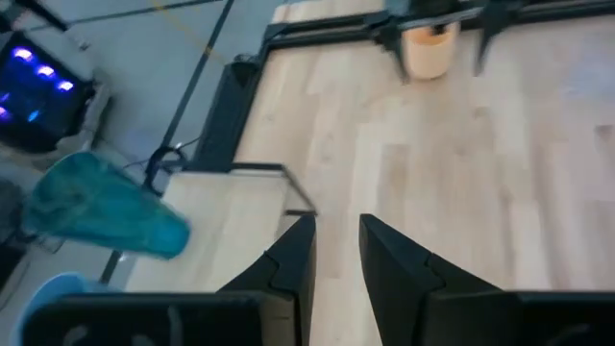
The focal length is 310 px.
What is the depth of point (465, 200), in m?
0.487
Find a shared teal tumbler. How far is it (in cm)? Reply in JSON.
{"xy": [88, 206], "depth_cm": 30.0}
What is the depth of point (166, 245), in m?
0.388
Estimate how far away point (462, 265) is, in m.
0.444
